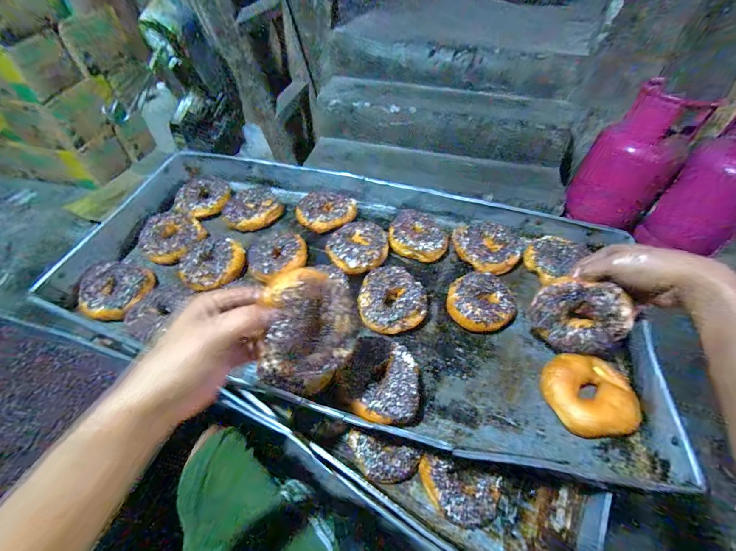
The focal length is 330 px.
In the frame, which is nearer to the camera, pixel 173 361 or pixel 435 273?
pixel 173 361

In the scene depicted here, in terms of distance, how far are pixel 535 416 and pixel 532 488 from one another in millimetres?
98

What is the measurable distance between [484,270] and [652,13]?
147.9 centimetres

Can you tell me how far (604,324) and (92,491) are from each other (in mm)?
500

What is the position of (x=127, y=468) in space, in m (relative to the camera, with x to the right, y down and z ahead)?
(-0.171, 0.137, 0.231)

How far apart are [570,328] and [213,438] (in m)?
0.588

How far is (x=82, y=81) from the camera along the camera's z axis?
1432mm

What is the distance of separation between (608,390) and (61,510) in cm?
50.7

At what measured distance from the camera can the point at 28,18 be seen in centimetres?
122.2

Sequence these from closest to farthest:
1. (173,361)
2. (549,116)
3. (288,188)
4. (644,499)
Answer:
1. (173,361)
2. (644,499)
3. (288,188)
4. (549,116)

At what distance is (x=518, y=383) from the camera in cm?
42.6

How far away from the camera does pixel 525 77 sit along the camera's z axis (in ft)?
4.525

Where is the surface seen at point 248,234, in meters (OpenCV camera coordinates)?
(-0.214, -0.073, 0.583)

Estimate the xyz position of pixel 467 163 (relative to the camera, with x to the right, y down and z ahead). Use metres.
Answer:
(0.456, -0.510, 1.483)

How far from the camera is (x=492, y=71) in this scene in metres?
1.393

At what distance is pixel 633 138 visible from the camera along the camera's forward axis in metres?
1.253

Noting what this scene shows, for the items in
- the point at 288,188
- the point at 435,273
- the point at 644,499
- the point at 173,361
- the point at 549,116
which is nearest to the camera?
the point at 173,361

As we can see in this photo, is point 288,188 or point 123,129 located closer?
point 288,188

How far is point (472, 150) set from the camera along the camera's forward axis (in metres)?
1.453

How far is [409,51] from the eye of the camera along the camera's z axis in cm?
145.3

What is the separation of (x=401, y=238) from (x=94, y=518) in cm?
44.0

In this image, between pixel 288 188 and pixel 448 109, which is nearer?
pixel 288 188

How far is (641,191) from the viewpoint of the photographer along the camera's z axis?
1200 mm
